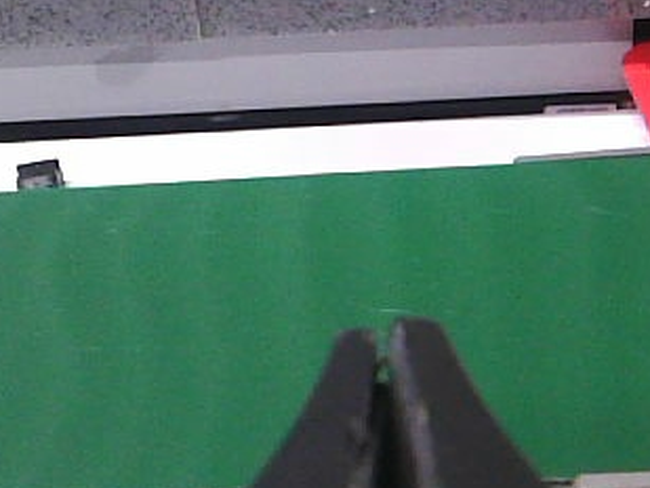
Seen from the camera, the surface at (242,276) lies at a depth of 332 mm.
The range from the camera to the surface at (247,118) is 574 mm.
From the lens, the surface at (415,221) is about 346 mm away.
Of the surface at (238,461) and the surface at (57,230), the one nearer the lens is the surface at (238,461).
The picture puts the surface at (486,112) at a depth of 556 mm.
The depth of the surface at (89,253) is 351 mm.
